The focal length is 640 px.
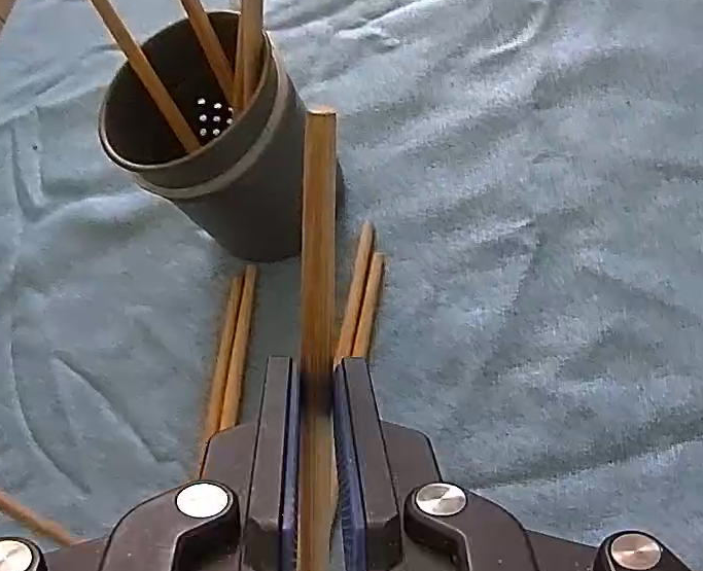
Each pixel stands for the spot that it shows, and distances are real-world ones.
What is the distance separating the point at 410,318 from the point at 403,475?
192 mm

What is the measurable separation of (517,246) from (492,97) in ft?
0.28

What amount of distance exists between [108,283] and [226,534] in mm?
300

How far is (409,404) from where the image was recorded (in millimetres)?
265

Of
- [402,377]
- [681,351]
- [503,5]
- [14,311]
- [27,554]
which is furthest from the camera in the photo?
[14,311]

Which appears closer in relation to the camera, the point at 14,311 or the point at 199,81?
the point at 199,81

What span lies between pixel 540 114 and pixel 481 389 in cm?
13.6

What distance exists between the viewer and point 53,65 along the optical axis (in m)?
0.46

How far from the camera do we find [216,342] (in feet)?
1.01

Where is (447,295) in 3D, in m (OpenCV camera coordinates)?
(0.042, 0.005, 0.277)

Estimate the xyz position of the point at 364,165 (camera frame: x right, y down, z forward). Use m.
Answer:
(0.007, -0.061, 0.318)

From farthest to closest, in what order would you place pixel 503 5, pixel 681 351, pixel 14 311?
1. pixel 14 311
2. pixel 503 5
3. pixel 681 351

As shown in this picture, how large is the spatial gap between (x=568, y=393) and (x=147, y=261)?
0.760ft

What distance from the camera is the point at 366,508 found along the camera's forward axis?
0.262 feet

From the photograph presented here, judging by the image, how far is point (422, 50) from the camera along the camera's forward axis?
332 millimetres

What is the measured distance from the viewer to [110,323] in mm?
335

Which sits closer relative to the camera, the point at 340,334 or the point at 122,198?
the point at 340,334

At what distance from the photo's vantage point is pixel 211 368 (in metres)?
0.30

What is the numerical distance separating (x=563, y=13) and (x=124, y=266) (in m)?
0.28

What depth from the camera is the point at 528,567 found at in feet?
0.22

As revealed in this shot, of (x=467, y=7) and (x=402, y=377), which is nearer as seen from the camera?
(x=402, y=377)

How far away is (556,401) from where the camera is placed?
24.3 centimetres

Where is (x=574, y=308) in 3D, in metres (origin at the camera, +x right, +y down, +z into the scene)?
(0.094, 0.011, 0.255)
